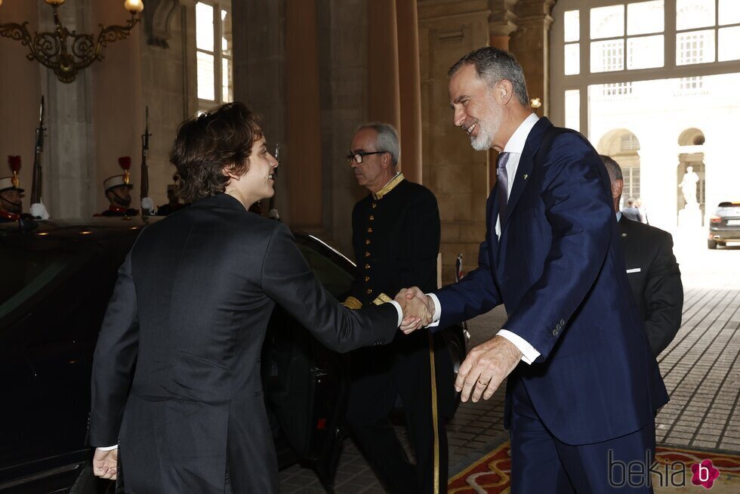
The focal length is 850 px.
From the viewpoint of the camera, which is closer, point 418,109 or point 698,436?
point 698,436

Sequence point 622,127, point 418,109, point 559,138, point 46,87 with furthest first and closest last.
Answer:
point 622,127 → point 418,109 → point 46,87 → point 559,138

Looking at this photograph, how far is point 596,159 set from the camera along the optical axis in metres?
2.72

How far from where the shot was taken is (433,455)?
4.20m

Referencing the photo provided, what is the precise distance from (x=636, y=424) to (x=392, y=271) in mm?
1948

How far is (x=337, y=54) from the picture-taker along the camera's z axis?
11594 mm

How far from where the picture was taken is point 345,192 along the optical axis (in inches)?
450

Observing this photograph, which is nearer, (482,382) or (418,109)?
(482,382)

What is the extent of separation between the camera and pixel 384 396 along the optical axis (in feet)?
14.2

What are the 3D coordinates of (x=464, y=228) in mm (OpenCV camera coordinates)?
(2052, -401, 18484)

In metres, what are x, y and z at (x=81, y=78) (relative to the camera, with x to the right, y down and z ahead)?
(-3.48, -2.02, 10.27)

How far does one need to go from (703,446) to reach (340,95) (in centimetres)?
727

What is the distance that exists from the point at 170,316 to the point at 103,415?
0.44 meters

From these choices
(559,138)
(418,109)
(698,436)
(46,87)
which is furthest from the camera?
(418,109)

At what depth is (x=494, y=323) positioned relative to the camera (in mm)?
11961

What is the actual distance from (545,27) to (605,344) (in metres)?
18.1

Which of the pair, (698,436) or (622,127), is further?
(622,127)

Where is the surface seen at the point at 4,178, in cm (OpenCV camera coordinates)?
(-360, -67, 841)

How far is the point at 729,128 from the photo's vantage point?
57750mm

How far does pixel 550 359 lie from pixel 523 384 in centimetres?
19

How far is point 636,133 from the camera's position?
203 feet

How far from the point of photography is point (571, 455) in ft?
8.97

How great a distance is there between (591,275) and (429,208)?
2019mm
